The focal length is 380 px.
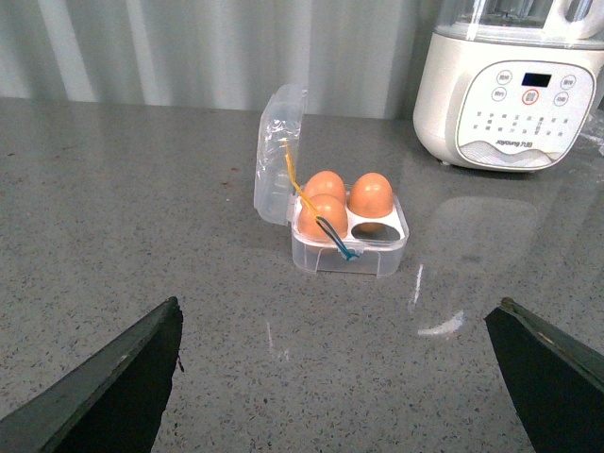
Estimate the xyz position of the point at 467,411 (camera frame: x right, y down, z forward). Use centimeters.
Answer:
(9.9, 10.6, 22.1)

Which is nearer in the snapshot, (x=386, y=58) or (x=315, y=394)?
(x=315, y=394)

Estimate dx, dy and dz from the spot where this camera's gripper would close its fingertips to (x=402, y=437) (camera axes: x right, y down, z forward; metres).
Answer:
(0.047, 0.092, 0.105)

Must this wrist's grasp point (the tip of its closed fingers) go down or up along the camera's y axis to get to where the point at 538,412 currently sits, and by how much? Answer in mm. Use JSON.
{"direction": "down", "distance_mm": 19}

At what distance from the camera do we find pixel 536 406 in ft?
0.275

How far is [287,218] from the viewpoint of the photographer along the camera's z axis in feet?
1.045

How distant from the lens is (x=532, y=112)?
45.5 centimetres

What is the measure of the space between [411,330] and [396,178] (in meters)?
0.273

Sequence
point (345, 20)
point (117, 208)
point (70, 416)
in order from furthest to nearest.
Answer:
point (345, 20), point (117, 208), point (70, 416)

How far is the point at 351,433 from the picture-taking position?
208 millimetres

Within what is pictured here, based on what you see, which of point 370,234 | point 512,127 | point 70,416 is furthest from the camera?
point 512,127

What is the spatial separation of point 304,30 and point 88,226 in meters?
0.516

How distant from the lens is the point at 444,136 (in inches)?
19.98

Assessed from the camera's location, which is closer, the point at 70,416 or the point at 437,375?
the point at 70,416

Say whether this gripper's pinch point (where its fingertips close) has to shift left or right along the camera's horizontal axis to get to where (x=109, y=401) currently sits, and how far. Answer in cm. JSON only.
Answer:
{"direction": "left", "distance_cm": 4.4}

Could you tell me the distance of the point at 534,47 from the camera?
424mm

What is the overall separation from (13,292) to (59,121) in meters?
0.468

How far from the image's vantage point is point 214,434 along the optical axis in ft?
0.666

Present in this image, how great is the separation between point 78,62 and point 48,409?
0.837 m

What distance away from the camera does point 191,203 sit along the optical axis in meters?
0.417

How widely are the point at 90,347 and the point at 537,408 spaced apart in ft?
0.838

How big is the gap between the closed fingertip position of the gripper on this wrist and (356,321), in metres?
0.186

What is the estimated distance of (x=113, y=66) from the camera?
28.24 inches

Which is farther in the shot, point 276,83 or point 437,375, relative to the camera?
point 276,83

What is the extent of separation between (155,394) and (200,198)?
359 mm

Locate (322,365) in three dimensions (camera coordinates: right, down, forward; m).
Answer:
(0.014, 0.087, 0.244)

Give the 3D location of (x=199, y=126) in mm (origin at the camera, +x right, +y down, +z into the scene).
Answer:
(-177, -183, 654)
